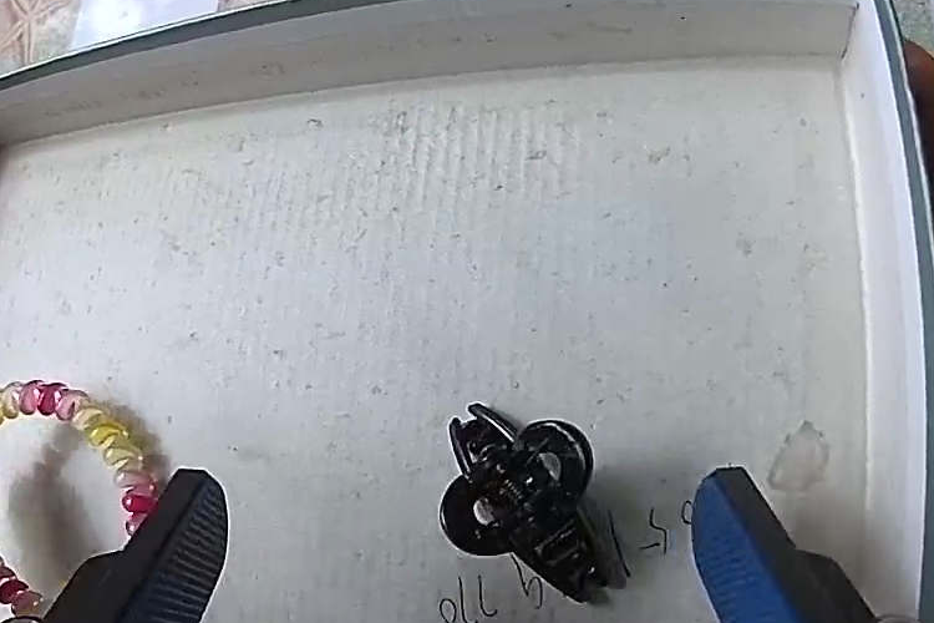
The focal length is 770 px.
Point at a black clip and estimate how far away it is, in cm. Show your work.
Pixel: (514, 499)
Edge pixels: (443, 495), (582, 508)
Apparent size = √((582 - 443)² + (508 - 495)²) = 140 px
True size ≈ 2.5 cm
Depth = focal length · true size / apparent size = 770 · 2.5 / 140 = 13.8 cm
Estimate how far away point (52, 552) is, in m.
0.179
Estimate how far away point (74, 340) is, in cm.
19.6
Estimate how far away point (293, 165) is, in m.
0.187
